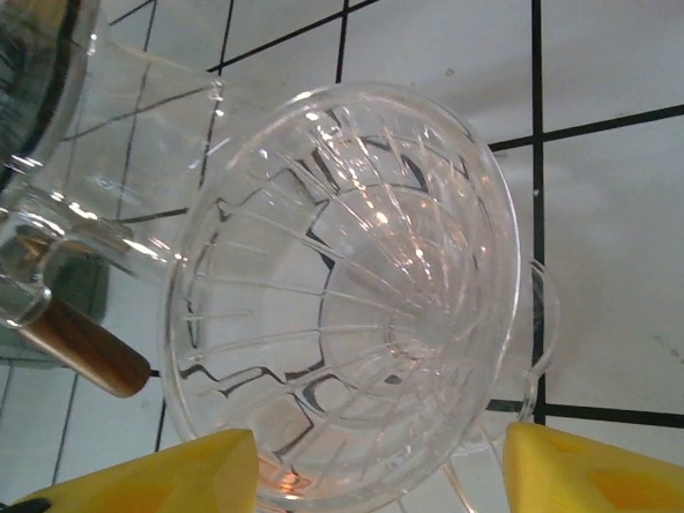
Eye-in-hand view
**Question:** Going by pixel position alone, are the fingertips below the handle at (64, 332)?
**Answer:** yes

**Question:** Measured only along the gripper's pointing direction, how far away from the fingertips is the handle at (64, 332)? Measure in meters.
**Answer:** 0.087

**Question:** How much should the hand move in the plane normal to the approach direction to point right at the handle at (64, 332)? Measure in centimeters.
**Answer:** left: 12.6, down: 2.8

